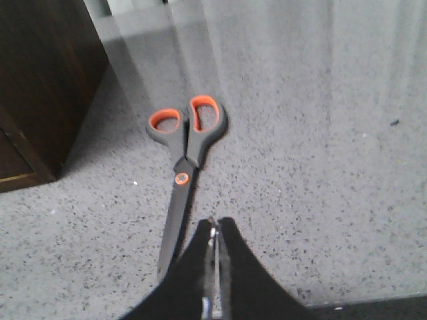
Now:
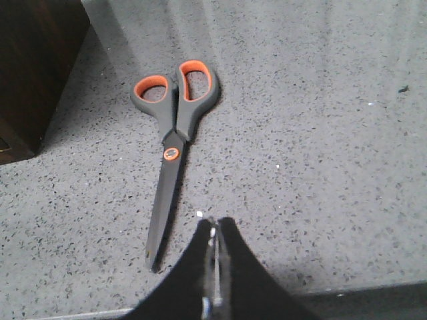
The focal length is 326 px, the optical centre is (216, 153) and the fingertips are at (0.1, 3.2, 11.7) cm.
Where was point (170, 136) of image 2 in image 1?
[181, 162]
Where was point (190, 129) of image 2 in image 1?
[199, 156]
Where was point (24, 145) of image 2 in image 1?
[47, 171]
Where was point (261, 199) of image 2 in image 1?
[264, 220]
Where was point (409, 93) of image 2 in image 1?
[400, 126]
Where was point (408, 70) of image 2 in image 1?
[399, 105]
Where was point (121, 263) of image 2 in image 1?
[134, 278]
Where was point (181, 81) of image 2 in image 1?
[191, 113]
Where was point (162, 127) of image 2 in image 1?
[173, 154]
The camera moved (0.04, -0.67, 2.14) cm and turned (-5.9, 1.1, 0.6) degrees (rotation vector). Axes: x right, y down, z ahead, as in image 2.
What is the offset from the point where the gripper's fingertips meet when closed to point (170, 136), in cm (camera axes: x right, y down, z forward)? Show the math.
In image 1: (181, 162)
Lens distortion: small
Without the rotation = (181, 162) rotated by (5.9, -1.1, -0.6) degrees = (174, 129)
Parallax in y = 129 - 136 = -7 px, too small to triangulate
Depth by eye: about 24.6 cm
Right of the camera = (x - centre x) * depth / focal length = (170 - 216) * 24.6 / 326 = -3.5 cm
Down from the camera = (y - centre y) * depth / focal length = (136 - 153) * 24.6 / 326 = -1.3 cm
Offset = (right, down, depth) - fingertips = (-3.5, -1.3, 24.6) - (0.1, 3.2, 11.7) = (-3.6, -4.5, 12.9) cm
Would the fingertips close on that exact spot? no
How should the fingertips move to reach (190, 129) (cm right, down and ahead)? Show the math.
In image 1: (199, 156)
Lens distortion: small
Without the rotation = (199, 156) rotated by (5.9, -1.1, -0.6) degrees = (192, 123)
Parallax in y = 123 - 129 = -6 px, too small to triangulate
Depth by eye: about 24.7 cm
Right of the camera = (x - centre x) * depth / focal length = (190 - 216) * 24.7 / 326 = -2.0 cm
Down from the camera = (y - centre y) * depth / focal length = (129 - 153) * 24.7 / 326 = -1.8 cm
Offset = (right, down, depth) - fingertips = (-2.0, -1.8, 24.7) - (0.1, 3.2, 11.7) = (-2.1, -5.0, 13.0) cm
Would the fingertips close on that exact spot? no
